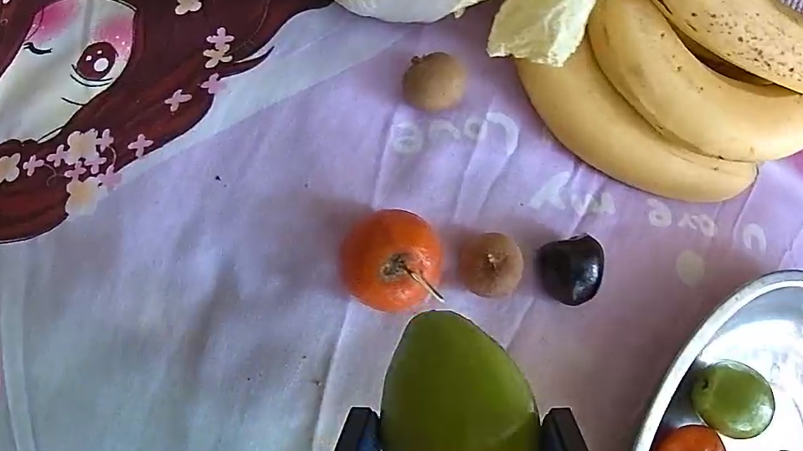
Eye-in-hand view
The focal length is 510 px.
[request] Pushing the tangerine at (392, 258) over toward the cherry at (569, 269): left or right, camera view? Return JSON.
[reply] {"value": "right"}
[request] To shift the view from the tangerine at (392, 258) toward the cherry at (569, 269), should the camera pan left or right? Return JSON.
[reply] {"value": "right"}
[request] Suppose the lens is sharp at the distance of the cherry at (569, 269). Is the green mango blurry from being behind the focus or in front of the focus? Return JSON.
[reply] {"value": "in front of the focus"}
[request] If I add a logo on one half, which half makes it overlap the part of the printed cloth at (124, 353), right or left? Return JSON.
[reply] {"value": "left"}
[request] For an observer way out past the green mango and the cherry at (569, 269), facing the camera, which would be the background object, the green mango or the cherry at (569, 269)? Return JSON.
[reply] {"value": "the green mango"}
